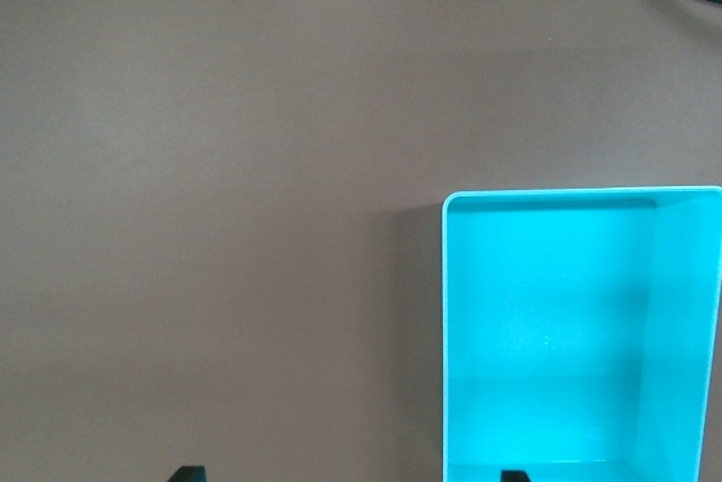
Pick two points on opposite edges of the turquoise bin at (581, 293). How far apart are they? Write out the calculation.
True size ≈ 25.2 cm
Opposite edges: (443, 357), (711, 357)
Size in the image = 711 - 443 = 268 px
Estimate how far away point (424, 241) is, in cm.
52.0
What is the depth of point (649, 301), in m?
0.53
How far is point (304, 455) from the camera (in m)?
0.57
